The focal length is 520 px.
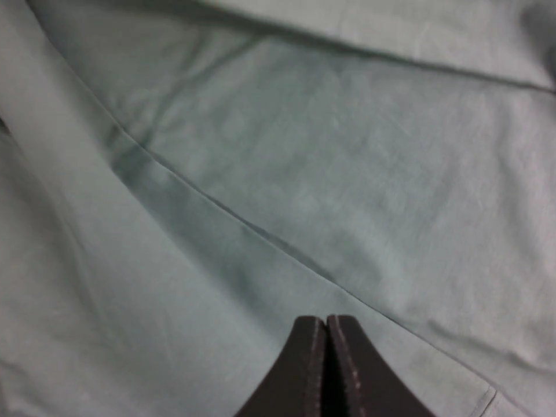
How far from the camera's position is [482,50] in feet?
1.001

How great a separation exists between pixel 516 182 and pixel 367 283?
102 mm

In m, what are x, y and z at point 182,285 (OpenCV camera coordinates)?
(-0.050, 0.040, 0.277)

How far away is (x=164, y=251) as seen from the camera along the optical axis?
282 mm

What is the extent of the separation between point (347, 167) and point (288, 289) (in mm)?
76

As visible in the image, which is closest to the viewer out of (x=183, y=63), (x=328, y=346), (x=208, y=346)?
(x=328, y=346)

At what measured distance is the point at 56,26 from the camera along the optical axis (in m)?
0.317

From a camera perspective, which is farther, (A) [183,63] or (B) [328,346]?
(A) [183,63]

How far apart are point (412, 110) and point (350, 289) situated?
109 mm

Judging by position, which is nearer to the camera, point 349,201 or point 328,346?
point 328,346

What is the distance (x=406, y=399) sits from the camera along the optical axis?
0.260ft

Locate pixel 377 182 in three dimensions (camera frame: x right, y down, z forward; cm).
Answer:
(5.6, -1.4, 29.2)

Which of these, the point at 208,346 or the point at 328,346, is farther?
the point at 208,346

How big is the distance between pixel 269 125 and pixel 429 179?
0.096m

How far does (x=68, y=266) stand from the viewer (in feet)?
0.945

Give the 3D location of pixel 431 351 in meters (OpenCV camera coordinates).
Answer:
(0.081, 0.075, 0.272)

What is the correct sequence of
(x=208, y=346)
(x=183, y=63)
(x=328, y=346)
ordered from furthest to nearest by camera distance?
(x=183, y=63) → (x=208, y=346) → (x=328, y=346)

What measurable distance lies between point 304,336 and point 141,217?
0.658 feet

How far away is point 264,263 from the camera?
0.937ft

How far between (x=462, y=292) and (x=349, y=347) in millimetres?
200

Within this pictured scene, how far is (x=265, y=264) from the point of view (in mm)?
285

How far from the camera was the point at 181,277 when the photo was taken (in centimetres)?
27.9

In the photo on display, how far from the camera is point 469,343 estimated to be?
27.1cm
